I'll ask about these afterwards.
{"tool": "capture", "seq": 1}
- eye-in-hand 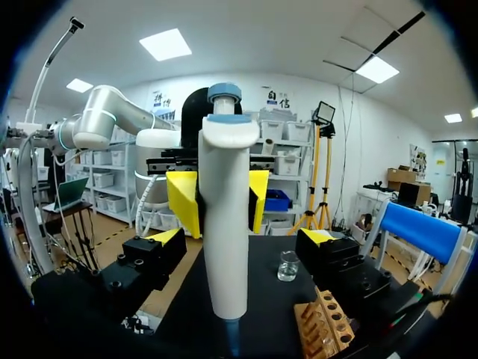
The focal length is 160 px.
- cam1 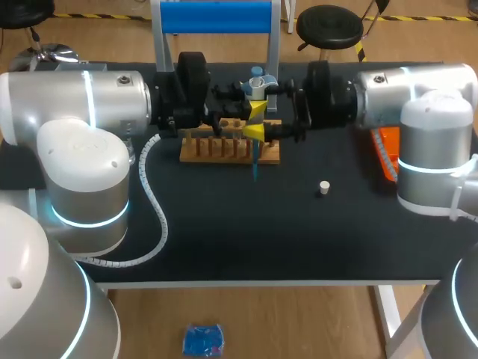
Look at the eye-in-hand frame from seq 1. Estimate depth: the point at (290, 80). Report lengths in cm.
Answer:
221
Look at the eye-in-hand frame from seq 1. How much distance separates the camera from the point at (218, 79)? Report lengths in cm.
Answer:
227
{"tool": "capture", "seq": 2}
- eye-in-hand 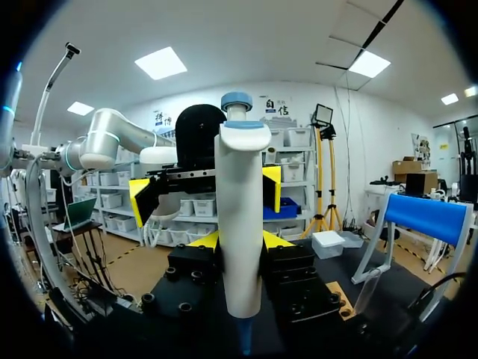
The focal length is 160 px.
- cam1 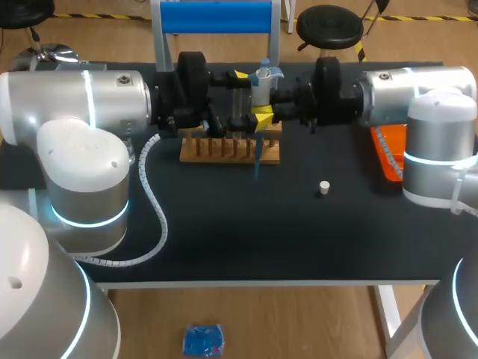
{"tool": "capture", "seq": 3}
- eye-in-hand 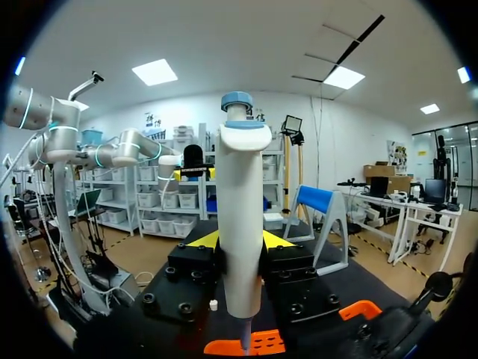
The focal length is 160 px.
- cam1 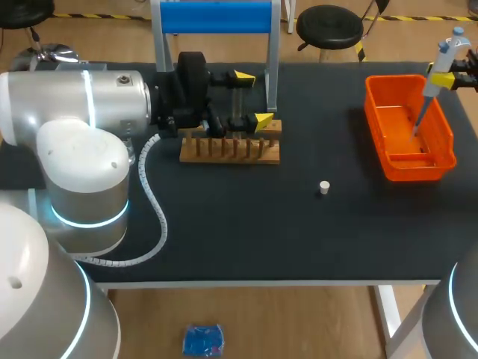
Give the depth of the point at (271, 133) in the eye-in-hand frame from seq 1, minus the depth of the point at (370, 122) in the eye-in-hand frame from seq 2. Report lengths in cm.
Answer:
-33
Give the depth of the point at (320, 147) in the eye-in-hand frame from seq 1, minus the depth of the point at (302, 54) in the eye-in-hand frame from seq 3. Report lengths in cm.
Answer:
71
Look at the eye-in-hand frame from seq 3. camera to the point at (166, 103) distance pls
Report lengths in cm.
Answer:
268
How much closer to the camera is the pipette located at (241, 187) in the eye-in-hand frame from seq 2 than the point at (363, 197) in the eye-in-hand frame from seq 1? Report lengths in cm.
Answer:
212
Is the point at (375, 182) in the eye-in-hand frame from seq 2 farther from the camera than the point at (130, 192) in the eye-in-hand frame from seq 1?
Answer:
No
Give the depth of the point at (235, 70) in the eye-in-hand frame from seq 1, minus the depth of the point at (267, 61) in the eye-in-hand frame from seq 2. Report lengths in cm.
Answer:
45
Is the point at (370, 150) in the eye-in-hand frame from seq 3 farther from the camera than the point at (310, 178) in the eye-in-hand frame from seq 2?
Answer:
Yes
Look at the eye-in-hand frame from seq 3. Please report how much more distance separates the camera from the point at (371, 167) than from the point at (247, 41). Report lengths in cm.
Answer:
108
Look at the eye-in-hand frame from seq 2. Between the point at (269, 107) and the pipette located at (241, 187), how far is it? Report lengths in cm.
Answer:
255
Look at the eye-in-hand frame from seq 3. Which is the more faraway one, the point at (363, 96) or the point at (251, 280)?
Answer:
point at (363, 96)
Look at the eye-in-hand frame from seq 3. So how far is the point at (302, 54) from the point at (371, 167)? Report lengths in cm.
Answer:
253
